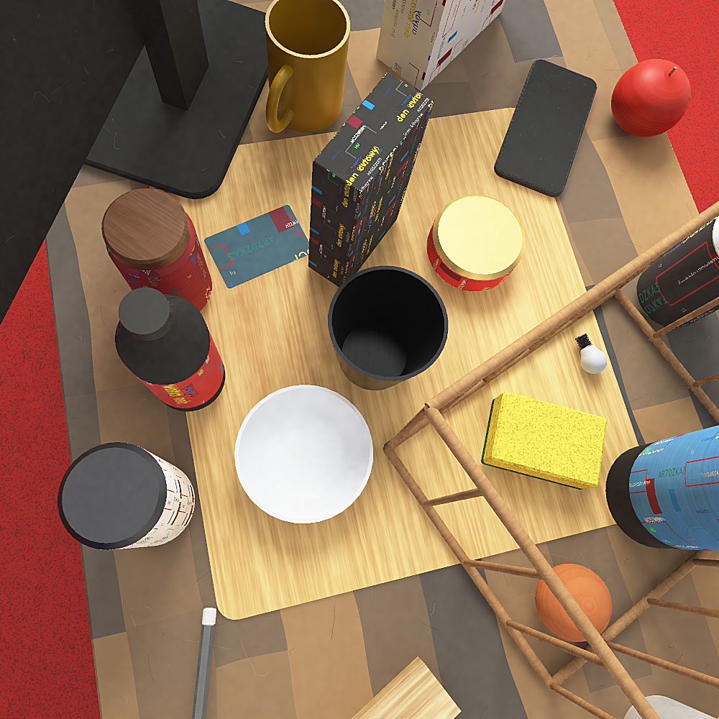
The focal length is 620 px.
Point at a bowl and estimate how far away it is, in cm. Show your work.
Position in the image: (303, 454)
Endpoints: (255, 503), (353, 405)
Size in pixels = √((353 - 255)² + (503 - 405)²) = 139 px
Physical size ≈ 10.9 cm
Depth = focal length × physical size / size in pixels = 620 × 10.9 / 139 = 48.6 cm
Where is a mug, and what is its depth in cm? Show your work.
Position in the image: (305, 74)
Endpoints: (267, 66), (345, 66)
Size in pixels = 345 - 267 = 78 px
Physical size ≈ 6.8 cm
Depth = focal length × physical size / size in pixels = 620 × 6.8 / 78 = 54.1 cm
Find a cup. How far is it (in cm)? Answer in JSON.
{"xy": [386, 326], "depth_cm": 55.7}
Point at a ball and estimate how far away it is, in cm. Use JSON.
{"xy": [583, 594], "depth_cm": 46.1}
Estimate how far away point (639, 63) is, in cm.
60.5
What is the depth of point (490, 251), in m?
0.552
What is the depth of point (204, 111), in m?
0.591
